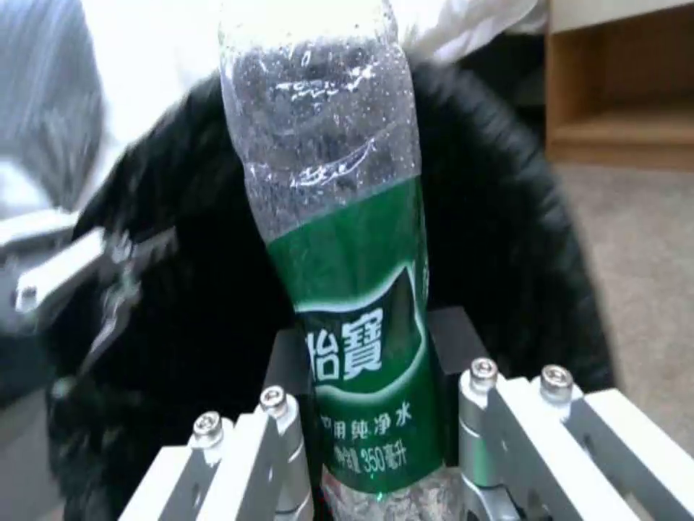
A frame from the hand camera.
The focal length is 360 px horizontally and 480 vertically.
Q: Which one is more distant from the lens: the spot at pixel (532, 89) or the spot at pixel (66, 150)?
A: spot at pixel (532, 89)
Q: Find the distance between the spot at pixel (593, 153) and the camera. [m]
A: 0.947
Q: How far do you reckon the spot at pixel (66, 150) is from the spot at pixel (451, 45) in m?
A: 0.710
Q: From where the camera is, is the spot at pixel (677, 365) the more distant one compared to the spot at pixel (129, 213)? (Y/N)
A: Y.
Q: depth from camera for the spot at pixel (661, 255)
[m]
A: 0.642
